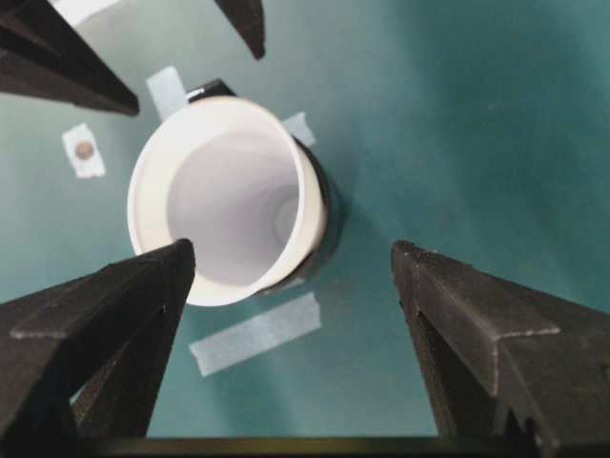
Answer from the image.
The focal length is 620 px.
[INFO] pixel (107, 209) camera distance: 331 mm.
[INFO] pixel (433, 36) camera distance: 309 mm.
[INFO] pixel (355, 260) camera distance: 310 mm.
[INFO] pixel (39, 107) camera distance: 340 mm.
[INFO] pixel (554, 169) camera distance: 297 mm.
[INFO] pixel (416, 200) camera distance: 307 mm.
